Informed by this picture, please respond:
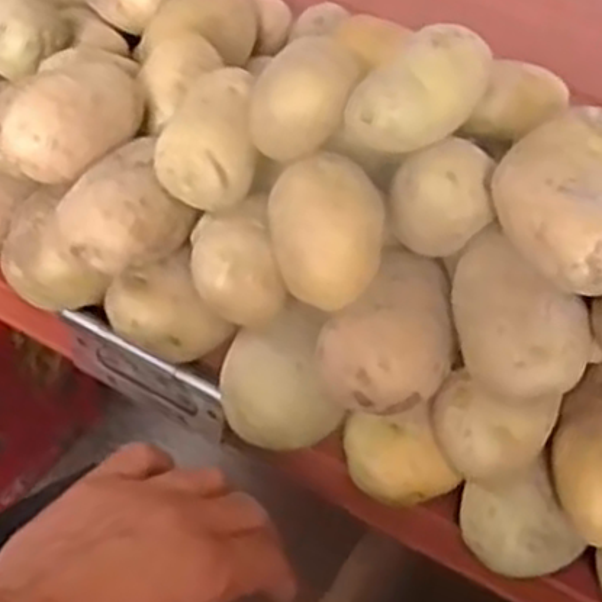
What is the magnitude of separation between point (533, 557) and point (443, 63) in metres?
0.21

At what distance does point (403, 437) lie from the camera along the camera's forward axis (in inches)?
18.64

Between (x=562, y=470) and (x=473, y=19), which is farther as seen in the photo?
(x=473, y=19)

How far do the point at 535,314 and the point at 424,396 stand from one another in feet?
0.21

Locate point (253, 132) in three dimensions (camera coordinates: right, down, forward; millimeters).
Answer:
(-21, -74, 461)

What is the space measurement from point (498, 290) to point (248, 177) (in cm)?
12.4

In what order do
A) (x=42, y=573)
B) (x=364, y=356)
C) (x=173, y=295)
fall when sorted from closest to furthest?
1. (x=42, y=573)
2. (x=364, y=356)
3. (x=173, y=295)

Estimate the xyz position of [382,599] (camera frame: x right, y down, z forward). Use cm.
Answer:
(6.3, 23.0, 82.8)

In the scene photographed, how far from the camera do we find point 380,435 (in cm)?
47.6

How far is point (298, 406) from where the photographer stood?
0.49m

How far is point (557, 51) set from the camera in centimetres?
72.6

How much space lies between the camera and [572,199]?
397 millimetres

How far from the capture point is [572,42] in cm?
73.3

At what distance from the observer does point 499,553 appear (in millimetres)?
451

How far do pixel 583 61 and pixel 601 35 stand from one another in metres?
0.04

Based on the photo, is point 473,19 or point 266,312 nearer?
point 266,312

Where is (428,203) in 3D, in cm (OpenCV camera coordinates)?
(5.4, -4.1, 44.5)

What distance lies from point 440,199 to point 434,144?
0.03 m

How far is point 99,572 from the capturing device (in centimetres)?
39.9

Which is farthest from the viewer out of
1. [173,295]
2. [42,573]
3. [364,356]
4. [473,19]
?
[473,19]

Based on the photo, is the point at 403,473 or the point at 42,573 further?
the point at 403,473

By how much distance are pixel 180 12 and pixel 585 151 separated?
29.6cm

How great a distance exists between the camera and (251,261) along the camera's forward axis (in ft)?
1.53
